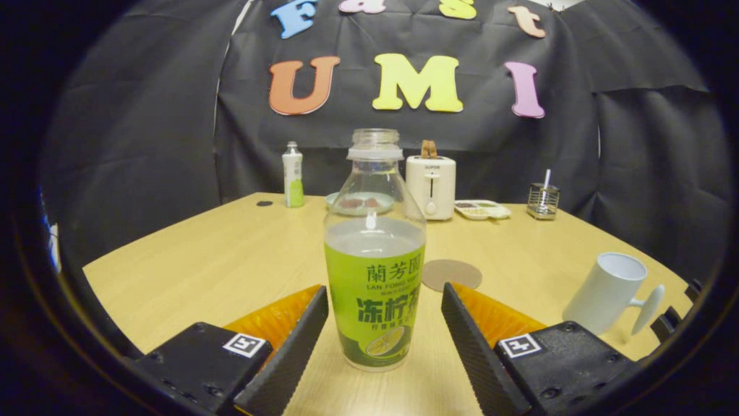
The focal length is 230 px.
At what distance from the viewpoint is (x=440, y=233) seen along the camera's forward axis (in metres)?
0.478

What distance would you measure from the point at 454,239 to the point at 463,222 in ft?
0.423

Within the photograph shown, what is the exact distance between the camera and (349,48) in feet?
2.412

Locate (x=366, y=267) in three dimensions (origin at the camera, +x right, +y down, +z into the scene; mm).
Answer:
(-2, 34, 115)

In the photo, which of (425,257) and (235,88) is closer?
(425,257)

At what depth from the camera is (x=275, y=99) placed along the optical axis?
0.796 m

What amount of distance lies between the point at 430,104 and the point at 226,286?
2.786 feet

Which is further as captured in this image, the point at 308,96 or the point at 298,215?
the point at 308,96

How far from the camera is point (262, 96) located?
79.1 cm

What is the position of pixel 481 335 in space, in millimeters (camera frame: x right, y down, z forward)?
(49, 68, 81)

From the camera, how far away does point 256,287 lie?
26.1cm

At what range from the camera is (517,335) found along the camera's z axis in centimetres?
7.5

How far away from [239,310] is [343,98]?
83.3 cm

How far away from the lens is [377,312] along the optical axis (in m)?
0.122

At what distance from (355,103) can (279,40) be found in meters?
0.591

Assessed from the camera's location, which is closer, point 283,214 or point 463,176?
point 283,214

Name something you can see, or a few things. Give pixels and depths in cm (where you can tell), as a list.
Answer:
- small tray (482, 210): 58.7 cm
- plate (360, 204): 12.3 cm
- white toaster (431, 186): 52.7 cm
- white cup (609, 291)
- wire holder (543, 200)
- round brown coaster (453, 275): 30.5 cm

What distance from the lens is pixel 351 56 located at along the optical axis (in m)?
0.743
